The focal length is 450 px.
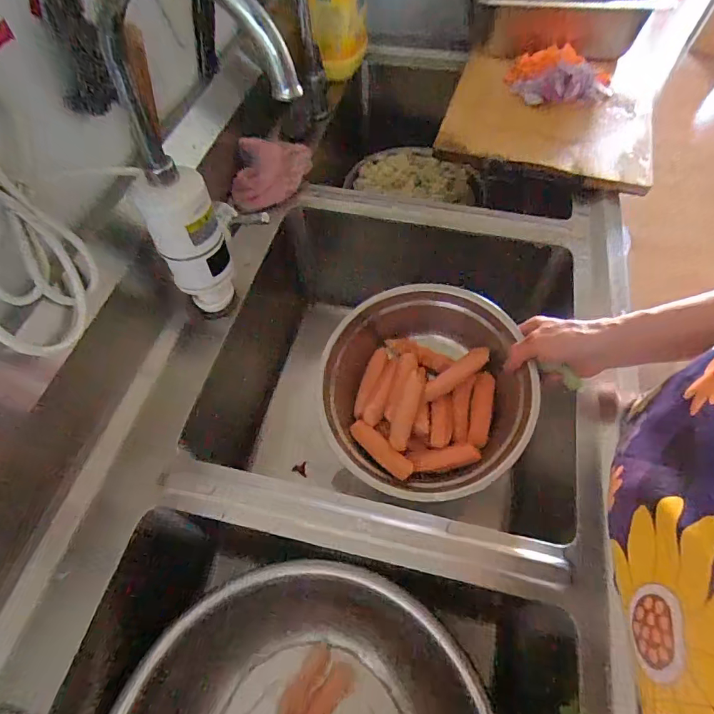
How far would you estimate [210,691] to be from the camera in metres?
0.52

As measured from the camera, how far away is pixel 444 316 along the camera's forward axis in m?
0.56

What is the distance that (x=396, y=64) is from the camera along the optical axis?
1.01 m

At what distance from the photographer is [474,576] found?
1.326 ft

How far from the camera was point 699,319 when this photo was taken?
1.318ft

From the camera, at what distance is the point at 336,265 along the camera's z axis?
0.71 metres

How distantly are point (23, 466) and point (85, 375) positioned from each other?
130mm

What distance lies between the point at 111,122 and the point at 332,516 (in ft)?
1.45

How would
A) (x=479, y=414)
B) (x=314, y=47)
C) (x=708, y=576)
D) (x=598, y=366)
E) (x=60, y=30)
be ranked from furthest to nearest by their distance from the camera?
(x=314, y=47)
(x=479, y=414)
(x=598, y=366)
(x=60, y=30)
(x=708, y=576)

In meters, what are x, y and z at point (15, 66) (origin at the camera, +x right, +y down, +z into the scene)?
(-0.290, -0.247, 0.378)

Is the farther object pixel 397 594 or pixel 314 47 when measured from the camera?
pixel 314 47

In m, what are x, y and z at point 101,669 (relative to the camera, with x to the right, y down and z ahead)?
(-0.279, 0.341, 0.486)

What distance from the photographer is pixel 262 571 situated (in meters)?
0.51

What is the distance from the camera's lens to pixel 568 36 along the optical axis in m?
0.98

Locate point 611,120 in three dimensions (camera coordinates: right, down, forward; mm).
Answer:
(439, -408, 769)

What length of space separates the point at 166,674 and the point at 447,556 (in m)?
0.37

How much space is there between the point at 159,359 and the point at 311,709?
486 mm

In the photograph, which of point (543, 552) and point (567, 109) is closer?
point (543, 552)

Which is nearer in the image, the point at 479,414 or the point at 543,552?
the point at 543,552

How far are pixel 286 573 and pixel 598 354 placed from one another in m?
0.42

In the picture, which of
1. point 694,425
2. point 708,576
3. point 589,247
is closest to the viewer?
point 708,576

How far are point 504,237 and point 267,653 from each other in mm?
635

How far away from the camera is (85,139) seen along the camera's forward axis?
43.7cm
